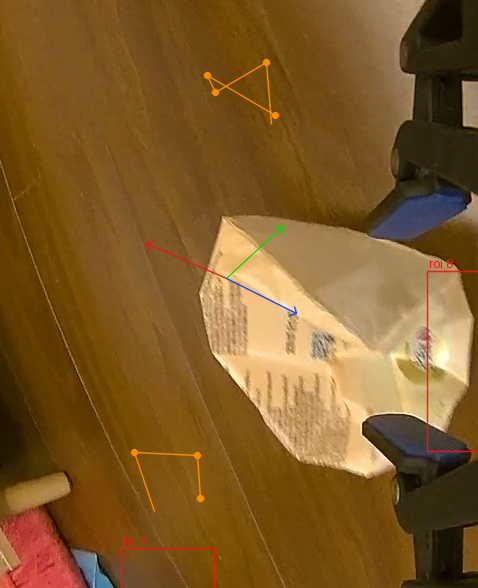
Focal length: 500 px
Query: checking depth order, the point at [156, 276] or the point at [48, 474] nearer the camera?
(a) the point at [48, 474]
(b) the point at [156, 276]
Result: b
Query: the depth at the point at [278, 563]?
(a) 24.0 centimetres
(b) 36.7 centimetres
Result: b
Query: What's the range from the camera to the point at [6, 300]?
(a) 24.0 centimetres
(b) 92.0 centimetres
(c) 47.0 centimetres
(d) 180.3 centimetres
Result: c
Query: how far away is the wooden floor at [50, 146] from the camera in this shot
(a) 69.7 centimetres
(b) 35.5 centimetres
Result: b
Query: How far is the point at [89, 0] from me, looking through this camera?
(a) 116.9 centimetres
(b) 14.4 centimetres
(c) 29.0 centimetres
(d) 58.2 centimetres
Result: c
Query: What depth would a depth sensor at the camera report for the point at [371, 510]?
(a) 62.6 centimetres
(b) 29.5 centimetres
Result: b
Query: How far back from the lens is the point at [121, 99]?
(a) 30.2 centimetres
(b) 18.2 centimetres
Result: a
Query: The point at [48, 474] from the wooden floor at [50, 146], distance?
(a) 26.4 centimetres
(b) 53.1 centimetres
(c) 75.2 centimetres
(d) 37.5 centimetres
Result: d
